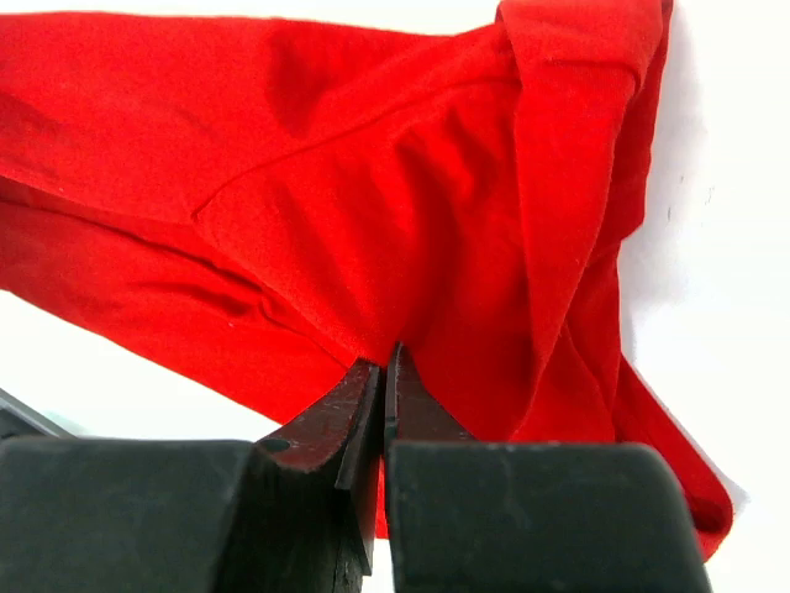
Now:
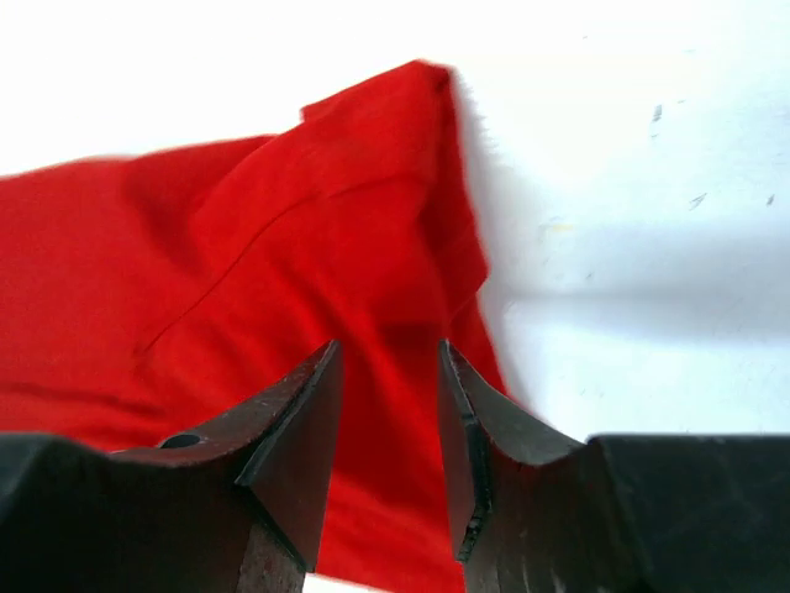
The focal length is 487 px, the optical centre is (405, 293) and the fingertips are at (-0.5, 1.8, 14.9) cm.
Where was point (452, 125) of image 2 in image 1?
[663, 54]
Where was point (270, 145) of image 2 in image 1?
[447, 40]
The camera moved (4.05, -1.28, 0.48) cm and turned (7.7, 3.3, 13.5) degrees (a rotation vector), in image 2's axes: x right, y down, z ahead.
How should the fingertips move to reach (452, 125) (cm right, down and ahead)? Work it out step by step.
Same point in image 1: (663, 54)
Lens distortion: small
Without the rotation = (663, 54) rotated by (-7.7, -3.3, -13.5) degrees = (565, 90)
Parallax in x = 565 - 452 = 113 px
Pixels from centre = 565 - 405 = 160 px
Depth = (focal length * move right - pixels from centre * move ahead) / parallax = (487 * 4.05 - 160 * 0.48) / 113 = (1972.35 - 76.8) / 113 = 1895.55 / 113 = 16.8 cm
Right of the camera = (x - centre x) * depth / focal length = (452 - 405) * 16.8 / 487 = 1.6 cm
Down from the camera = (y - centre y) * depth / focal length = (125 - 293) * 16.8 / 487 = -5.8 cm
Offset = (right, down, depth) - fingertips = (1.6, -5.8, 16.8) - (-0.5, 1.8, 14.9) = (2.1, -7.6, 1.9) cm
Would the fingertips close on that exact spot? no
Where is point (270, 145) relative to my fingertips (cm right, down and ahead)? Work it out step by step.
Same point in image 1: (447, 40)
Lens distortion: small
Without the rotation = (447, 40) rotated by (-7.7, -3.3, -13.5) degrees = (368, 118)
Parallax in x = 368 - 270 = 98 px
Pixels from centre = 368 - 405 = -37 px
Depth = (focal length * move right - pixels from centre * move ahead) / parallax = (487 * 4.05 - (-37) * 0.48) / 98 = (1972.35 - (-17.76)) / 98 = 1990.11 / 98 = 20.3 cm
Right of the camera = (x - centre x) * depth / focal length = (270 - 405) * 20.3 / 487 = -5.6 cm
Down from the camera = (y - centre y) * depth / focal length = (145 - 293) * 20.3 / 487 = -6.2 cm
Offset = (right, down, depth) - fingertips = (-5.6, -6.2, 20.3) - (-0.5, 1.8, 14.9) = (-5.1, -8.0, 5.4) cm
Would the fingertips close on that exact spot? no
